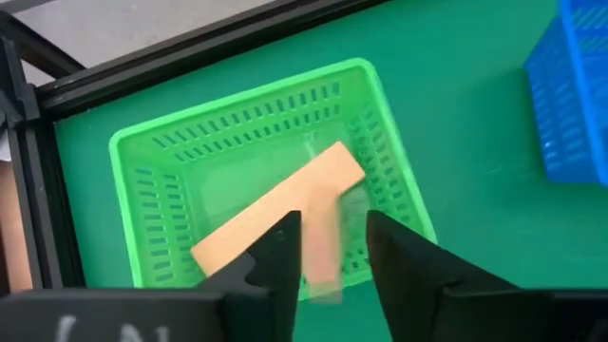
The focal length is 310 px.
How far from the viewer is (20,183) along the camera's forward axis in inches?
8.25

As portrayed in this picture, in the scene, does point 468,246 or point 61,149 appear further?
point 61,149

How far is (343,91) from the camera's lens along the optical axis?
0.18 meters

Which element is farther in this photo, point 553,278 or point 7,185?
point 7,185

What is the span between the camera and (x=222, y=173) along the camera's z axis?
218 millimetres

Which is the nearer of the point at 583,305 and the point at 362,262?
the point at 583,305

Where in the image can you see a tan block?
(323, 241)

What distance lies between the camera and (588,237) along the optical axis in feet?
0.64

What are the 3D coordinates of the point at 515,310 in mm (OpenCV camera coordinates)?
(28, 18, 41)

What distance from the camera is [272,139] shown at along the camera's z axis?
0.707ft

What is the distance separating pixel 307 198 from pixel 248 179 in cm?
4.9

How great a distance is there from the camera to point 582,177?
16.6 cm

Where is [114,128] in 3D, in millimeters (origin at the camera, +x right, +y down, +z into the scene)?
(-145, -34, 231)

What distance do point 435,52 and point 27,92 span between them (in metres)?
0.29

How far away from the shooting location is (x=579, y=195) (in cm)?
20.0

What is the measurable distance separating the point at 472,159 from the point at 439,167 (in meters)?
0.02

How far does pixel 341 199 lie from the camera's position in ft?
0.65

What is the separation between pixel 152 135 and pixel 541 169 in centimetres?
24.7
